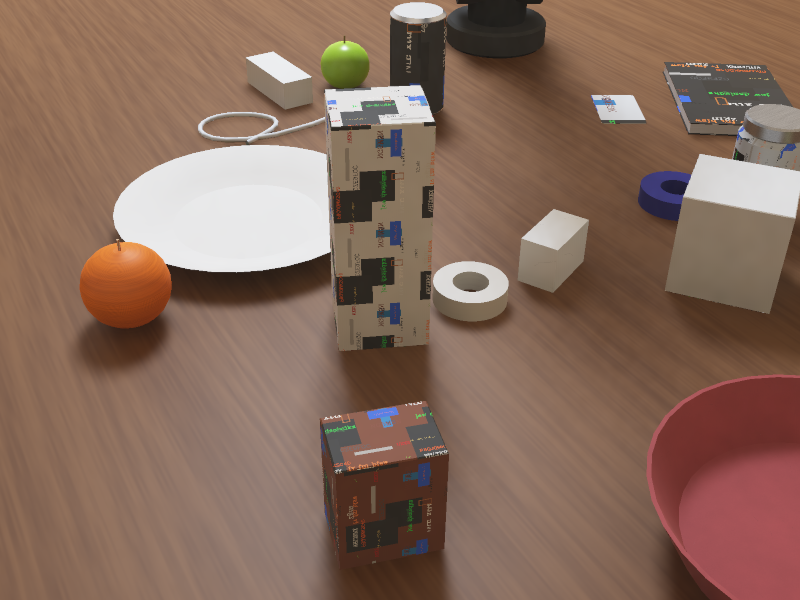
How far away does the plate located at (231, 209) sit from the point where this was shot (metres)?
0.972 m
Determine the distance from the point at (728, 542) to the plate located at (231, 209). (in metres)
0.574 m
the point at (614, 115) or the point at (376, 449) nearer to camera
The point at (376, 449)
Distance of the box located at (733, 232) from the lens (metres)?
0.808 m
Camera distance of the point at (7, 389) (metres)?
0.746 m
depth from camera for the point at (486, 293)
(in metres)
0.825 m
